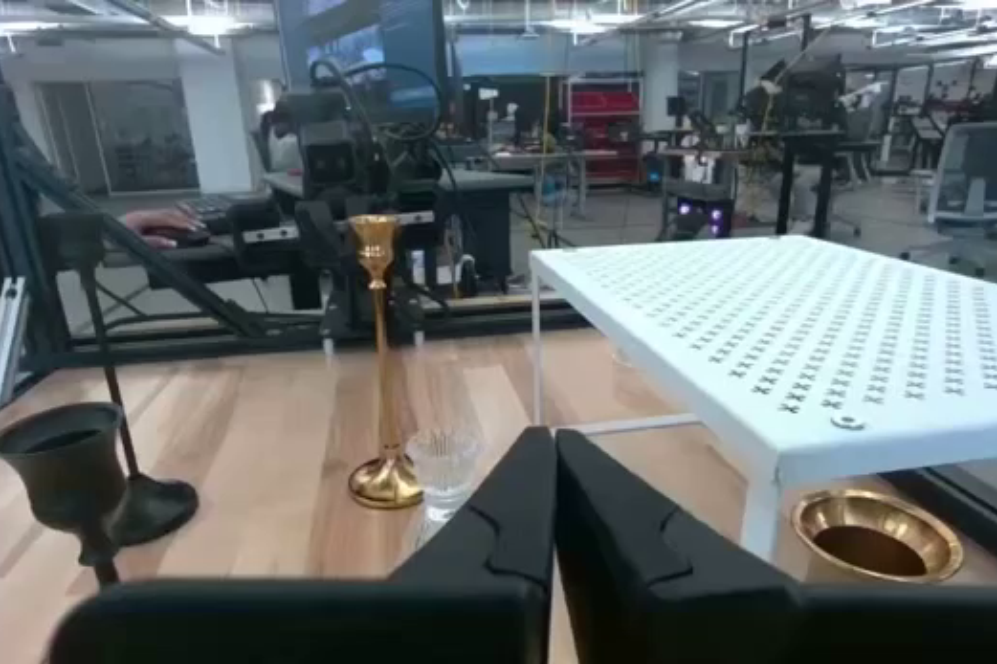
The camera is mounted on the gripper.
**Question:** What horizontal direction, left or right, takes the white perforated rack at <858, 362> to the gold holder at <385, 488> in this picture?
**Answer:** Left

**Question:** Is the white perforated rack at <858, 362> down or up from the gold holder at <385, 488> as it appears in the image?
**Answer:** Up

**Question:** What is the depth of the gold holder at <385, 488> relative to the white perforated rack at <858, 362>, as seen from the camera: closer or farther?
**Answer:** Farther

